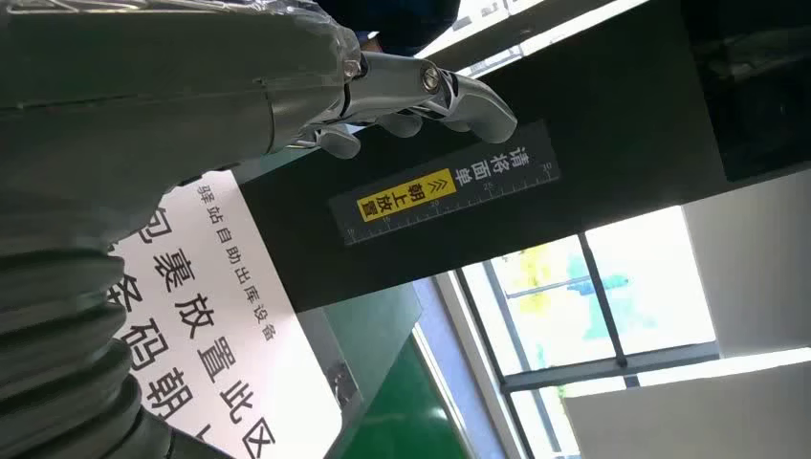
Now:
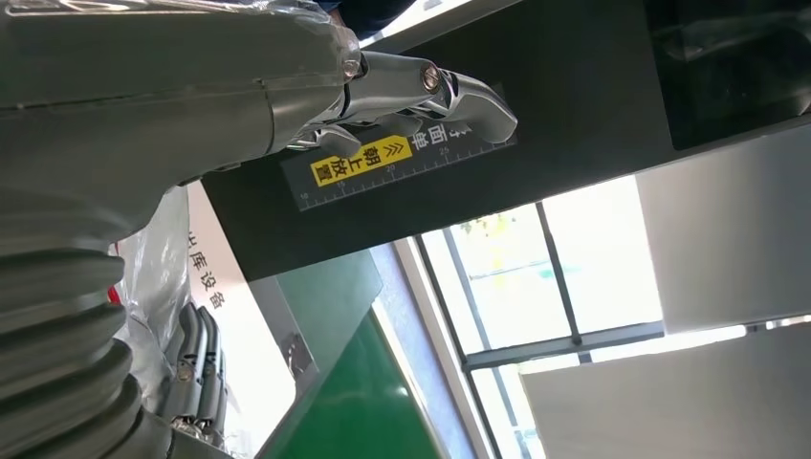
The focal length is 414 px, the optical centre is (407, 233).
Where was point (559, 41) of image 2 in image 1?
[601, 77]
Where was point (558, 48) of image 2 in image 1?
[599, 83]
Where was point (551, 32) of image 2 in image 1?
[592, 69]
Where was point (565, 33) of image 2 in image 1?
[607, 69]
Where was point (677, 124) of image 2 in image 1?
[728, 154]
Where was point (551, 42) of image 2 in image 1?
[592, 78]
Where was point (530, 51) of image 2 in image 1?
[571, 87]
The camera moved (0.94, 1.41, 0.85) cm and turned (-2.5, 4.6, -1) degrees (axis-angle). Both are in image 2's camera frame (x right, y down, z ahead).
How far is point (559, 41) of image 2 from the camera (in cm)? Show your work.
Same point in image 1: (601, 77)
Lens distortion: small
With the camera's turn undone = (601, 77) rotated by (2.5, -4.6, 1) degrees = (568, 65)
Shift in y = 65 - 41 = 24 px
Pixels from centre = 65 - 233 = -168 px
Depth = (focal length * move down - pixels from centre * move ahead) / shift = (414 * 1.41 - (-168) * 0.85) / 24 = (583.74 - (-142.8)) / 24 = 726.54 / 24 = 30.3 cm
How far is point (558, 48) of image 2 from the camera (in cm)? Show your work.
Same point in image 1: (599, 83)
Lens distortion: small
With the camera's turn undone = (599, 83) rotated by (2.5, -4.6, 1) degrees = (565, 71)
Shift in y = 71 - 48 = 23 px
Pixels from centre = 71 - 233 = -162 px
Depth = (focal length * move down - pixels from centre * move ahead) / shift = (414 * 1.41 - (-162) * 0.85) / 23 = (583.74 - (-137.7)) / 23 = 721.44 / 23 = 31.4 cm
